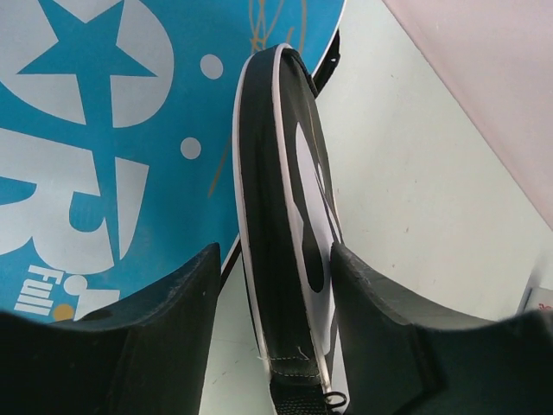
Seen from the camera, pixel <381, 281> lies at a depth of 9.8 centimetres.
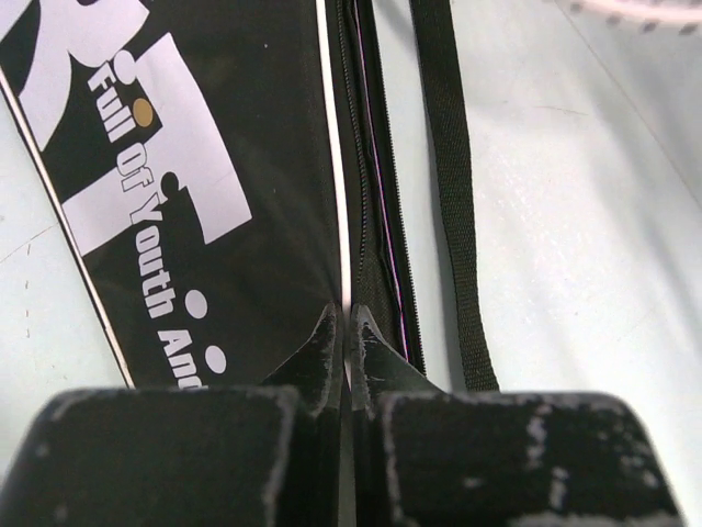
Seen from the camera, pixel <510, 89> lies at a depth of 20.0 centimetres.
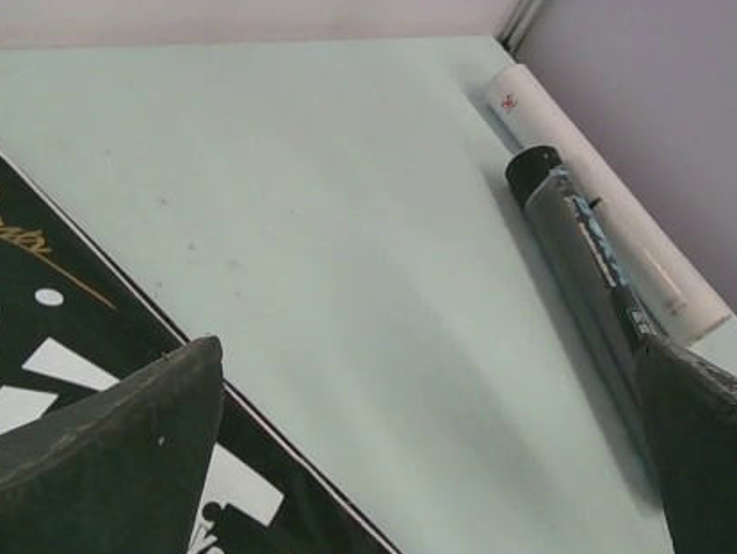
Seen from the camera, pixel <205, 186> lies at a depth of 62.0 centimetres.
